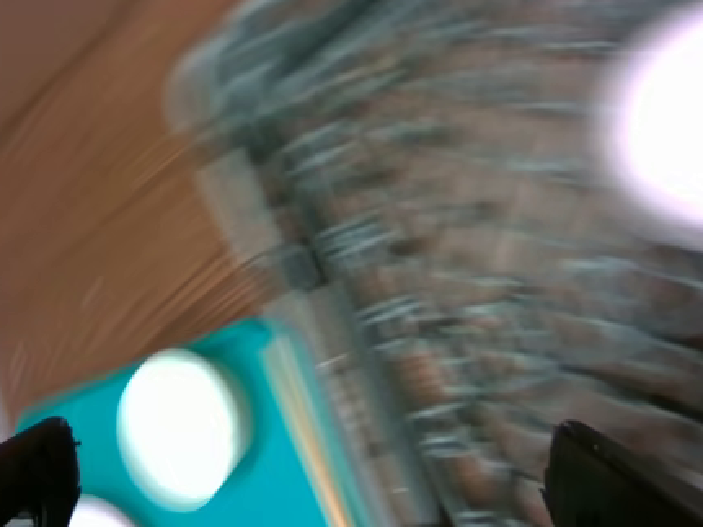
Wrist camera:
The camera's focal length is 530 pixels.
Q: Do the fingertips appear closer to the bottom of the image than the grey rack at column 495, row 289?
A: Yes.
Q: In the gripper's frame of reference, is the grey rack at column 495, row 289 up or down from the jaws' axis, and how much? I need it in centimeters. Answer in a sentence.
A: The up/down move of the end effector in its own frame that lines it up with the grey rack at column 495, row 289 is 9.2cm down.
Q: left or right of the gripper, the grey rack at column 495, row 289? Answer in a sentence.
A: With the gripper as reference, the grey rack at column 495, row 289 sits to the right.
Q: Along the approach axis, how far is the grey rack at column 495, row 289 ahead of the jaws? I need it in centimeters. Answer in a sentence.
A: Moving straight along its axis, the tool tip reaches the level of the grey rack at column 495, row 289 after 23.1cm.
